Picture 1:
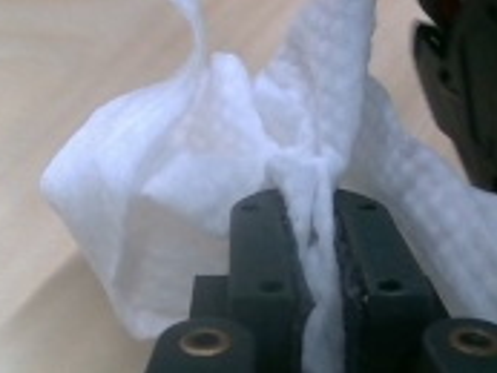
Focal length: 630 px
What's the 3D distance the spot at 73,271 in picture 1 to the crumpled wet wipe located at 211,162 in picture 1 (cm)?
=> about 4.5 cm
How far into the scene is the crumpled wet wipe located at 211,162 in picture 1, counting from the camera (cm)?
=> about 11.3 cm
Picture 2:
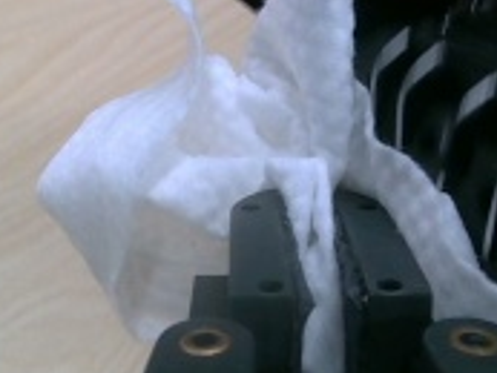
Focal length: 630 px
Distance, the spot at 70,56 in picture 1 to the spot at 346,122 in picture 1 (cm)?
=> about 9.3 cm
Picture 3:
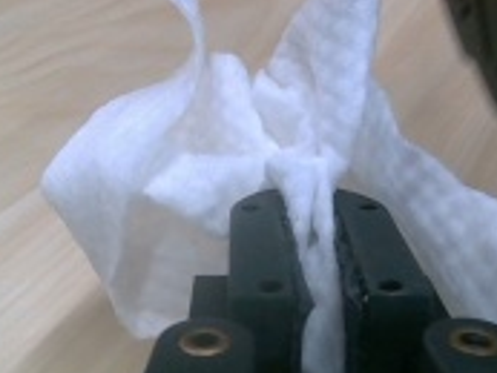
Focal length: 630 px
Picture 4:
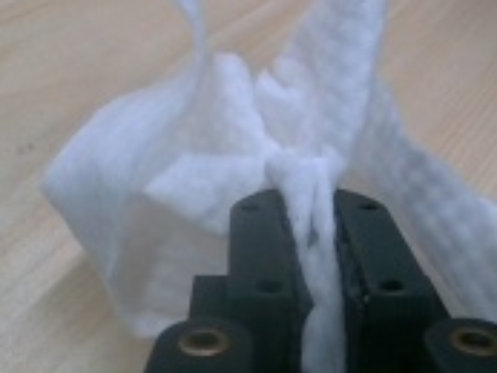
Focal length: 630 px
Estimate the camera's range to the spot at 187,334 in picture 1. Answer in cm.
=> about 7.1 cm
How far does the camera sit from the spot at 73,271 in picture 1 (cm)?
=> about 13.5 cm
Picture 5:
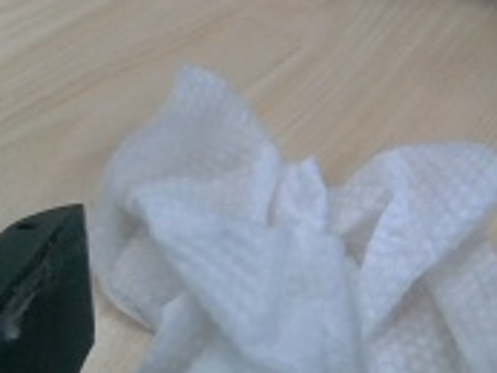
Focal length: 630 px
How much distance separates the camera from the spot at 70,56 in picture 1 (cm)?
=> about 17.2 cm
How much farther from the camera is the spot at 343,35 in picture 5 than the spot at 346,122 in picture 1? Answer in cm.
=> 12.4 cm
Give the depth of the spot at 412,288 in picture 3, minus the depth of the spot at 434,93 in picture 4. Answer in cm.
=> -12.3 cm
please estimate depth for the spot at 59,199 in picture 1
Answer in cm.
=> about 11.4 cm
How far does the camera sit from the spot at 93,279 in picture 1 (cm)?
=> about 13.4 cm
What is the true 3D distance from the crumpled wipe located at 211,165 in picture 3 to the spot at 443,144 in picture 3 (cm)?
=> about 14.9 cm
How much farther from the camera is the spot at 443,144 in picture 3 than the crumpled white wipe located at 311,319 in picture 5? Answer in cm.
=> 11.0 cm
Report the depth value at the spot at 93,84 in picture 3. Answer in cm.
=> about 18.6 cm
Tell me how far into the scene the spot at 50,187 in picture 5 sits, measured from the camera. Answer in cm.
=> about 17.2 cm
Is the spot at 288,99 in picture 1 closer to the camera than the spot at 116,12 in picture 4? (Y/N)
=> Y
